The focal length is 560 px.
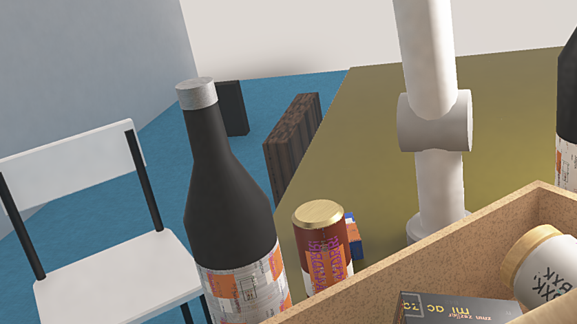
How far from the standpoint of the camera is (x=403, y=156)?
37.30 inches

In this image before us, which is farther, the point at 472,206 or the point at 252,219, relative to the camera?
the point at 472,206

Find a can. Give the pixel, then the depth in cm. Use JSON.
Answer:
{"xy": [322, 244], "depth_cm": 54.6}

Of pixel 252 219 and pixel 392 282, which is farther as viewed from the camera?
pixel 392 282

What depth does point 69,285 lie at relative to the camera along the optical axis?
1656mm

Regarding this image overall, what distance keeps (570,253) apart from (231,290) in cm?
27.6

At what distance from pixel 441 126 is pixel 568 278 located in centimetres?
21.3

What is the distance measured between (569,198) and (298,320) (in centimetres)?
28.5

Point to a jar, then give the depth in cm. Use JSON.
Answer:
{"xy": [550, 269], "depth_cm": 43.9}

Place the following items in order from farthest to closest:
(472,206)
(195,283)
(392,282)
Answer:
1. (195,283)
2. (472,206)
3. (392,282)

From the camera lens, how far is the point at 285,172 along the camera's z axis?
2231mm

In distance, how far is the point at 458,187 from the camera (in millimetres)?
636

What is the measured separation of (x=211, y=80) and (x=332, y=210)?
194 mm

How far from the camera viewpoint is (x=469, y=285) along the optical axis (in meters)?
0.545

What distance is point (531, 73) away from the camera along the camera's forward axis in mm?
1205

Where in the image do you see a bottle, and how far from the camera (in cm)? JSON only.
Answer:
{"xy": [228, 222], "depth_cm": 45.1}

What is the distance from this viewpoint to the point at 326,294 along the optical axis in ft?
1.512

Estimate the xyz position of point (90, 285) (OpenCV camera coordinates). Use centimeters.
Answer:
(-57.5, 35.8, 163.5)

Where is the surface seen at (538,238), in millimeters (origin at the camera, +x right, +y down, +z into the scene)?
(206, 63, 460)

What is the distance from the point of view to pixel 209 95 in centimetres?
43.3
